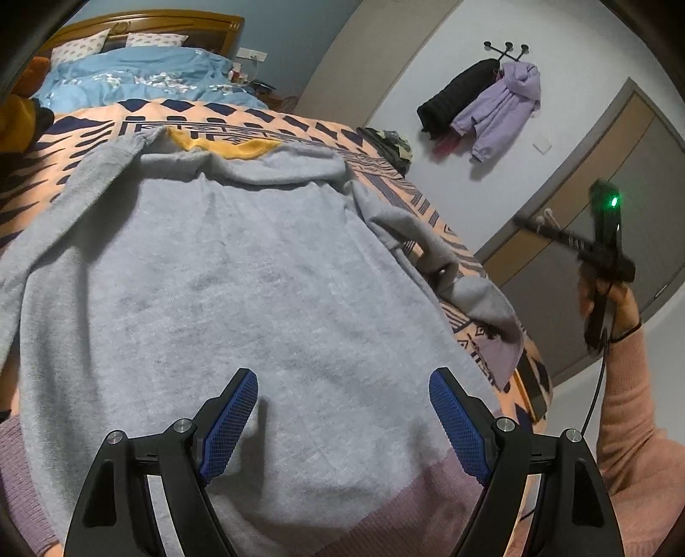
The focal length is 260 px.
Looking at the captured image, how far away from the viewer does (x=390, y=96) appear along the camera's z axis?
4.540 feet

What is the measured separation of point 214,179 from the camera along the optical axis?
8.58 inches

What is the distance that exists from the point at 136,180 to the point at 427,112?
1453mm

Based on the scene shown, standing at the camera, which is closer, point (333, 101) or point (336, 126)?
point (336, 126)

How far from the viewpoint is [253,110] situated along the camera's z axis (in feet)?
1.304

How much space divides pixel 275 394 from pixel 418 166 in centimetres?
166.0

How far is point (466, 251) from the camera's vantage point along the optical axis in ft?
1.524

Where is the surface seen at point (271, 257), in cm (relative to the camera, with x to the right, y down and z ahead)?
(-5.5, -3.4, 19.4)

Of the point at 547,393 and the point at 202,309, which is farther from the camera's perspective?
the point at 547,393

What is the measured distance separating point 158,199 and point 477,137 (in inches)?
55.71

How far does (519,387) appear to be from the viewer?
0.304m

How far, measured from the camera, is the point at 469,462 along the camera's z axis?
2.73 inches

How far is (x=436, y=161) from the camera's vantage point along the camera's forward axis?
4.431 ft

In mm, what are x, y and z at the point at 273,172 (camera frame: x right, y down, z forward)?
(-76, -139, 253)

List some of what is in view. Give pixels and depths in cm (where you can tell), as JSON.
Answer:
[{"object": "bed", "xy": [77, 128]}, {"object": "pink sleeve", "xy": [629, 411]}, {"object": "grey sweater", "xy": [240, 274], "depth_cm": 17.2}, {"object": "wooden headboard", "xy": [141, 25]}]

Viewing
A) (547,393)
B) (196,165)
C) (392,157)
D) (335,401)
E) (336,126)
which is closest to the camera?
(335,401)

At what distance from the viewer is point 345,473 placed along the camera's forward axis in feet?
0.417

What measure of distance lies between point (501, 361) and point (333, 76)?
2383 millimetres
